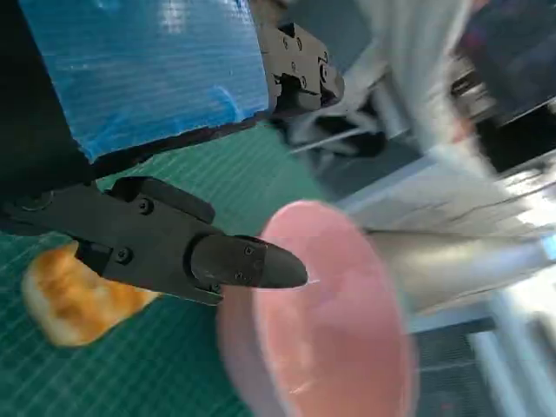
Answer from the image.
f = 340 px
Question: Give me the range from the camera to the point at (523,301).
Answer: The point at (523,301) sits about 0.915m away.

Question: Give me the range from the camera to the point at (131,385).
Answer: The point at (131,385) sits about 0.225m away.

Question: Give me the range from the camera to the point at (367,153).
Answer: The point at (367,153) sits about 1.096m away.

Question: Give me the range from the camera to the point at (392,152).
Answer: The point at (392,152) sits about 1.060m away.

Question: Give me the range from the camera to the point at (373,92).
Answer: The point at (373,92) sits about 0.928m away.

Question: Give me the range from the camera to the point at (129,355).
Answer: The point at (129,355) sits about 0.231m away.

